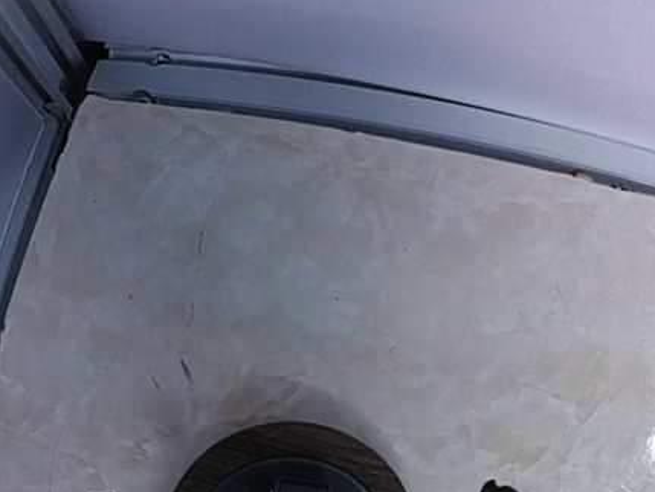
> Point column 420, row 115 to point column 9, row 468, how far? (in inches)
9.9 in.
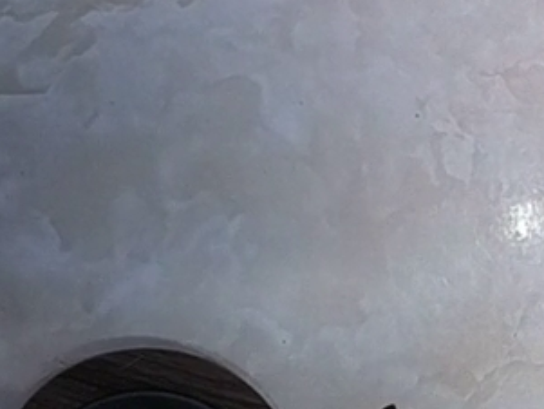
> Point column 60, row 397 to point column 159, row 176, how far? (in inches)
2.9 in.
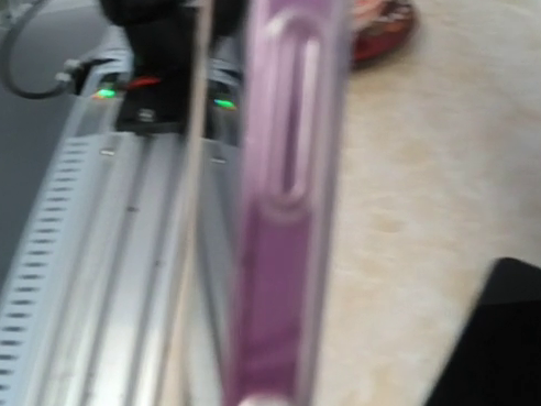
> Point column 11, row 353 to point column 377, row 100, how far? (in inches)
13.5 in.
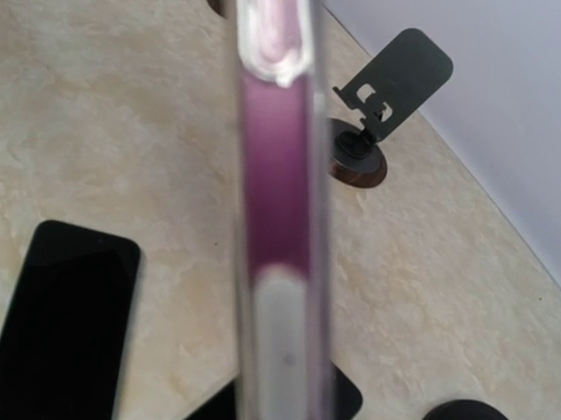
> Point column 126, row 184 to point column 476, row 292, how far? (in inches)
13.1 in.
